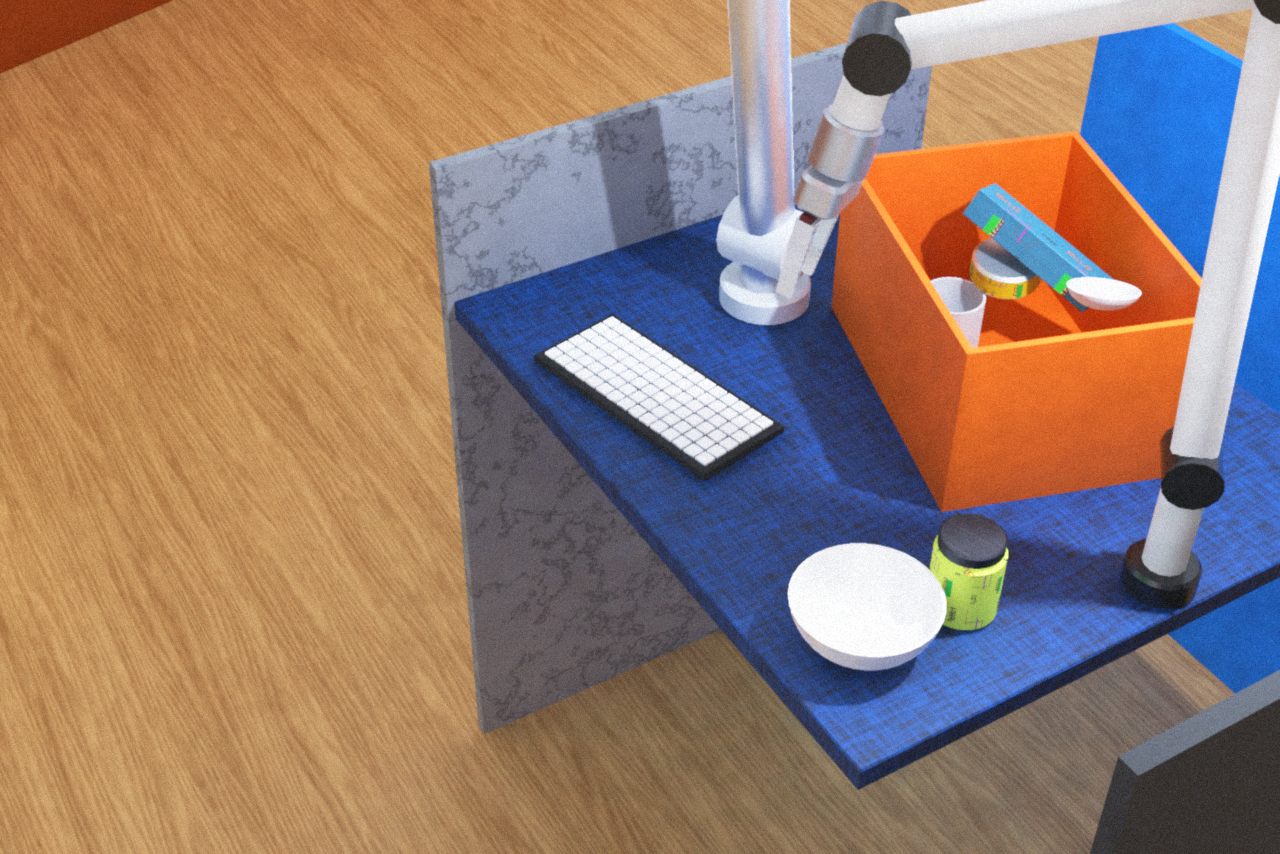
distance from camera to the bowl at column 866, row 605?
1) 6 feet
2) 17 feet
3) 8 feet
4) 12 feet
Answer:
1) 6 feet
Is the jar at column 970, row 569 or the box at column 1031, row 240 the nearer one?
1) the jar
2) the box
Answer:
1) the jar
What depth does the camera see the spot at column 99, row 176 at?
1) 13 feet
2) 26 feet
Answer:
1) 13 feet
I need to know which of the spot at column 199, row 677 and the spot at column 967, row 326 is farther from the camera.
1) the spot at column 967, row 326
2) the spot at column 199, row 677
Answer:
2) the spot at column 199, row 677
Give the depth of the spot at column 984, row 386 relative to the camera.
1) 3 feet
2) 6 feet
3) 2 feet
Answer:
2) 6 feet
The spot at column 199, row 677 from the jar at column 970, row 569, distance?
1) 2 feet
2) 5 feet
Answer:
2) 5 feet
